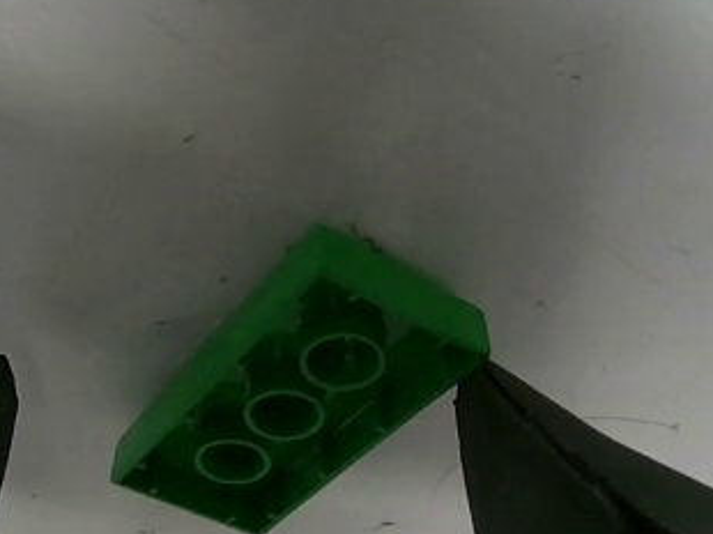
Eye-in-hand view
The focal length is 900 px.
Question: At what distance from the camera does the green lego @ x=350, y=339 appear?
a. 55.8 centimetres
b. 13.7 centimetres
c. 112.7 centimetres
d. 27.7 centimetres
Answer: b

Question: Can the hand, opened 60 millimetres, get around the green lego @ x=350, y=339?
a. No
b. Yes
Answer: b

